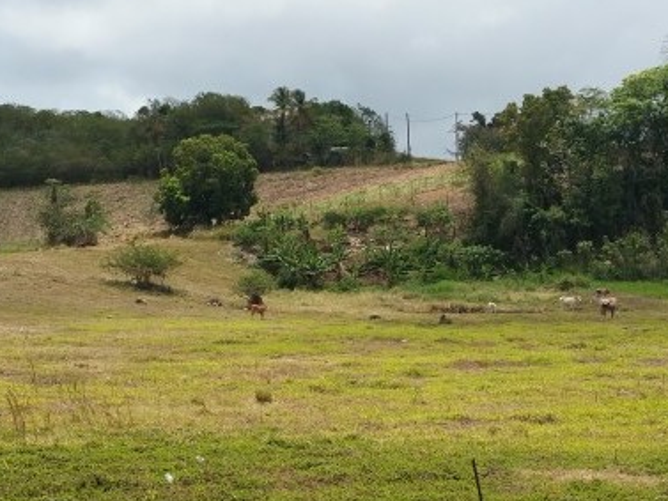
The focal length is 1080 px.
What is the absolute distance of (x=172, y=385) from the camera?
22.3 m

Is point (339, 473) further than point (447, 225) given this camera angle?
No

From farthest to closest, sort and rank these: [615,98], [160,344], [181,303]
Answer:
1. [615,98]
2. [181,303]
3. [160,344]

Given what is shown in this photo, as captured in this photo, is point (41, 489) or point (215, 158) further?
point (215, 158)

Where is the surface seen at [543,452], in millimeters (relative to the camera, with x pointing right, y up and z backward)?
(2832, -2739, -14708)

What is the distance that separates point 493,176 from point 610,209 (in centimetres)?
752

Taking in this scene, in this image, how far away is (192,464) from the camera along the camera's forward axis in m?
13.3

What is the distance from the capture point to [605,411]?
18.5 m

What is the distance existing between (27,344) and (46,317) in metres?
9.68

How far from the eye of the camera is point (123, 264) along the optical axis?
5198cm

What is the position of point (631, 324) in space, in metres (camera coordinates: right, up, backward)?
(10.71, -2.68, -39.11)

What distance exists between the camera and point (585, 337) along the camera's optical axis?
34.6 m

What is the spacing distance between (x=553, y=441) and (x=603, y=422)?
7.14 feet

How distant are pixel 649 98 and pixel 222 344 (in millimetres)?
42200

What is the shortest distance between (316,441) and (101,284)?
38508 mm

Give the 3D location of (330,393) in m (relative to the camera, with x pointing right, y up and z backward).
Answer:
(-0.07, -2.82, -21.21)

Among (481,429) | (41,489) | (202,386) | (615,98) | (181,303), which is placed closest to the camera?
(41,489)

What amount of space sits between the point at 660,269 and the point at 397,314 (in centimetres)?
1874

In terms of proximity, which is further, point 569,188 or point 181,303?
point 569,188

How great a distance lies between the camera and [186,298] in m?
51.7

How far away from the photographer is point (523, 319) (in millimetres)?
43039

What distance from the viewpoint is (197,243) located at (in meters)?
68.7

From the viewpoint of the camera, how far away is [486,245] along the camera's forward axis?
67.7 metres
